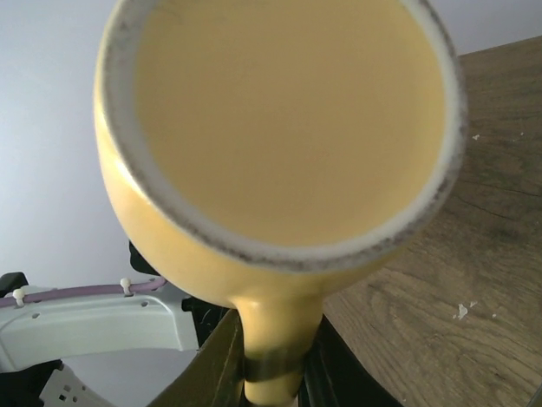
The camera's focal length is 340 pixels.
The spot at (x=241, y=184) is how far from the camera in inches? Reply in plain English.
2.5 inches from the camera.

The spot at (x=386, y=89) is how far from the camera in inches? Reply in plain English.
2.9 inches from the camera.

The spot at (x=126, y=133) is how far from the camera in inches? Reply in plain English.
2.5 inches from the camera.

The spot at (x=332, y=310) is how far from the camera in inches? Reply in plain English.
21.0 inches from the camera.

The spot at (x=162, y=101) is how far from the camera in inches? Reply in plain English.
2.6 inches from the camera.

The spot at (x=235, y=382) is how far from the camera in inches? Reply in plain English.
2.5 inches from the camera.

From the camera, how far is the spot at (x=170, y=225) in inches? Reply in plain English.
2.4 inches from the camera.

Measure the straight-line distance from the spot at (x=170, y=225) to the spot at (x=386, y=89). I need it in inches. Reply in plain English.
My estimate is 2.1 inches.

